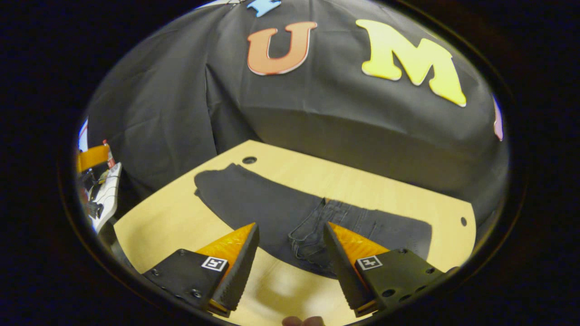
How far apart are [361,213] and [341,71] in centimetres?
43.7

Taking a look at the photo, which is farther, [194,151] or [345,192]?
[194,151]

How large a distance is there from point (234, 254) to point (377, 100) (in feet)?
1.528

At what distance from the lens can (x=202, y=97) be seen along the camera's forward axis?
575mm

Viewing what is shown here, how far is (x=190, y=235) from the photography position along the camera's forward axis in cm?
22.6

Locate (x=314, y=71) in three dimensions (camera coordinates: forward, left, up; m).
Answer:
(0.361, -0.077, 0.345)

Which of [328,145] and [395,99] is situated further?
[328,145]

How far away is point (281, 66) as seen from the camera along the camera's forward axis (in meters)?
0.402

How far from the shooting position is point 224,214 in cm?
28.3

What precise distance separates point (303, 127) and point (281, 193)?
0.277 m

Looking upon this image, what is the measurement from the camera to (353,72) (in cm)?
30.4

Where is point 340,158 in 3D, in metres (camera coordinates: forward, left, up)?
(0.487, -0.178, 0.033)

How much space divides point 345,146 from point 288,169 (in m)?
0.207

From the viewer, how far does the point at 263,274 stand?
0.576ft

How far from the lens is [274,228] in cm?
25.6

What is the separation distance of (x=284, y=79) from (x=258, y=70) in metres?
0.145

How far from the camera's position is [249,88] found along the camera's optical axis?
51.1 cm

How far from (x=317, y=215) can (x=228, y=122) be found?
2.234 feet

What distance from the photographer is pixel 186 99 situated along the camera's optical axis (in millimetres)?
517

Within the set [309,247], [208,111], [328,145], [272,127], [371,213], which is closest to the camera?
[309,247]

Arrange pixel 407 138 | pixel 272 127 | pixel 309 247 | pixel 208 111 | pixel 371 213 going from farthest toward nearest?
pixel 208 111, pixel 272 127, pixel 407 138, pixel 371 213, pixel 309 247

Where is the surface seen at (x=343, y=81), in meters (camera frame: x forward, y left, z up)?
(0.336, -0.157, 0.284)
